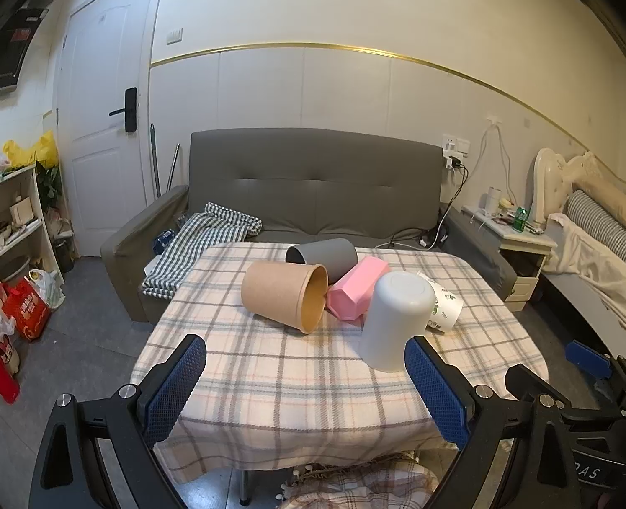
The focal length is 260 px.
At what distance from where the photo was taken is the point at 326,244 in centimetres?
40.6

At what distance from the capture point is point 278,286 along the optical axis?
29.3 centimetres

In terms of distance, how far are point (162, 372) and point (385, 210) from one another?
3.634 feet

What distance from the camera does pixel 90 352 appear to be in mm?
730

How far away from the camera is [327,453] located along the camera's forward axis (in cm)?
21.4

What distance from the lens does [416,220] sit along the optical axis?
1.103 meters

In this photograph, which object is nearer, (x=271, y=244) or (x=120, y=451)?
(x=120, y=451)

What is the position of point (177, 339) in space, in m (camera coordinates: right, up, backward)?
(-0.174, -0.107, -0.286)

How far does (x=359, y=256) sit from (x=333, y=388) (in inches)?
12.55

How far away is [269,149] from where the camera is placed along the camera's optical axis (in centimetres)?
102.3

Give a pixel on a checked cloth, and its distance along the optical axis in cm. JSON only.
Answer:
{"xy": [197, 243], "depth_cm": 84.9}

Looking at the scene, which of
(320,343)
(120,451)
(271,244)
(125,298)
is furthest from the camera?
(125,298)

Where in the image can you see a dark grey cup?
[323, 258]

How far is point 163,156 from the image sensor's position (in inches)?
43.30

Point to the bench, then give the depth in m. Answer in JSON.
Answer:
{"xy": [279, 412], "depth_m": 0.216}

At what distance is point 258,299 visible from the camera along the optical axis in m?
0.304

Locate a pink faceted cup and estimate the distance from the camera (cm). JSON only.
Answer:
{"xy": [356, 289], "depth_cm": 33.2}

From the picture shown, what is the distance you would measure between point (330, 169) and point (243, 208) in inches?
16.13

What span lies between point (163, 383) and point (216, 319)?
0.901 ft

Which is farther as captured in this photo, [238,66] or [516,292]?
[516,292]

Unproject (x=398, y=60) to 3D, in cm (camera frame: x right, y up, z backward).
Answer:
(40.2, 90.7, -90.0)
